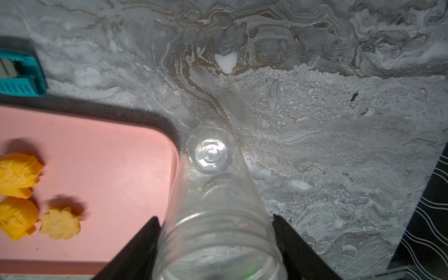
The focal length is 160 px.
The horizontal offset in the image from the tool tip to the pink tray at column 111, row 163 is 0.120 m to the left.
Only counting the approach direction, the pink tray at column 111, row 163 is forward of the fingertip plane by 0.081 m.
